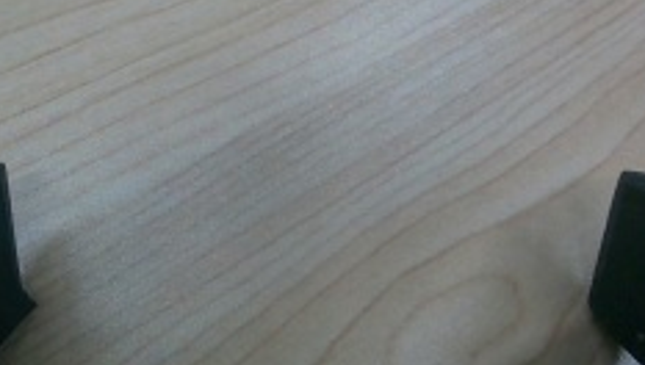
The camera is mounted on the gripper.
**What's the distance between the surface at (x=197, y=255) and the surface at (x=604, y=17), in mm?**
93 mm

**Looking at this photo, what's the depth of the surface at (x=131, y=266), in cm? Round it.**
9 cm

